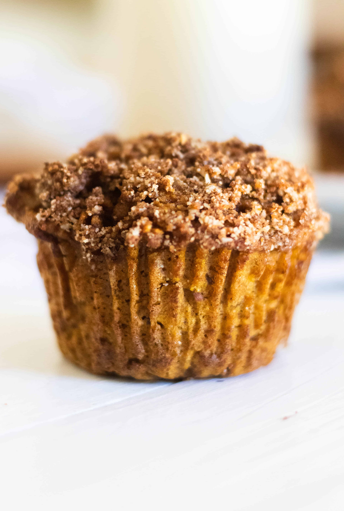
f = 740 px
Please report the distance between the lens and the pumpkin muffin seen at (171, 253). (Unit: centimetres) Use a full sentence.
Relative to the camera, the pumpkin muffin seen at (171, 253) sits at a depth of 17 centimetres.

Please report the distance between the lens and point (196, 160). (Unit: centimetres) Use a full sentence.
Relative to the camera, point (196, 160) sits at a depth of 18 centimetres.

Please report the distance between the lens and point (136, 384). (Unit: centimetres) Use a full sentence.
Relative to the camera, point (136, 384) sits at a depth of 19 centimetres.

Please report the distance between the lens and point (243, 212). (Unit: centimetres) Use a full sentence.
Relative to the camera, point (243, 212) sits at a depth of 17 centimetres.

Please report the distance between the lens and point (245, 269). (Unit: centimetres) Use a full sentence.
Relative to the camera, point (245, 269) sits at a depth of 18 centimetres.

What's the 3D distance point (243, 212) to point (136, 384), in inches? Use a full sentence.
Point (243, 212) and point (136, 384) are 2 inches apart.

